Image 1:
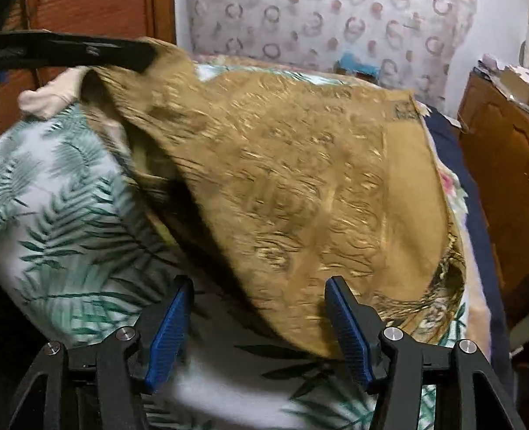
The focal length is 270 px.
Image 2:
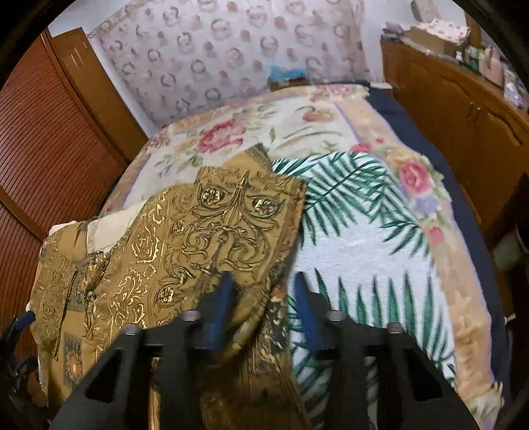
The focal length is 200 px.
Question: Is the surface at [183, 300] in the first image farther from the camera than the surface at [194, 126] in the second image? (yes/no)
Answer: no

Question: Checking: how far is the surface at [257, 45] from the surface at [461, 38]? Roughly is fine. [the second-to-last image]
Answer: 5 ft

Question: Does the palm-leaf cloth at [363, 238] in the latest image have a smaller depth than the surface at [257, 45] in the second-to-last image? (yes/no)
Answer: yes

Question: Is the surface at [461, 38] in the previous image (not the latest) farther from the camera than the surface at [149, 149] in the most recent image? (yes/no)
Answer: yes

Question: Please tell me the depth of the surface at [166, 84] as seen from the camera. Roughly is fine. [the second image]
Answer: 5 ft

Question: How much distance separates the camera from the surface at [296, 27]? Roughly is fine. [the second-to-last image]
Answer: 6 ft

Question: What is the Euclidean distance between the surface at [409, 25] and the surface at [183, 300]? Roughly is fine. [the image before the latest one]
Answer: 7 ft

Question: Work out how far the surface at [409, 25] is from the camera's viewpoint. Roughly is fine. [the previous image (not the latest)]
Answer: 5 ft

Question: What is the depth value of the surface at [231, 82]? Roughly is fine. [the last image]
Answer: 5 ft

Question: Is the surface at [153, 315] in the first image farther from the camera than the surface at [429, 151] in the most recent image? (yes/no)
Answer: no

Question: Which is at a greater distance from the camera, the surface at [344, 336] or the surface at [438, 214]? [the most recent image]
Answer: the surface at [438, 214]

